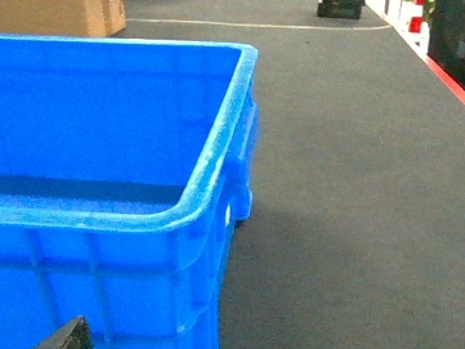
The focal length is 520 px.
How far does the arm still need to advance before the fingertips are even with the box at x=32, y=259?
~12.3 cm.
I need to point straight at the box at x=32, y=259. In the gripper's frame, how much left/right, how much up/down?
Left 11.8 cm; down 7.0 cm.
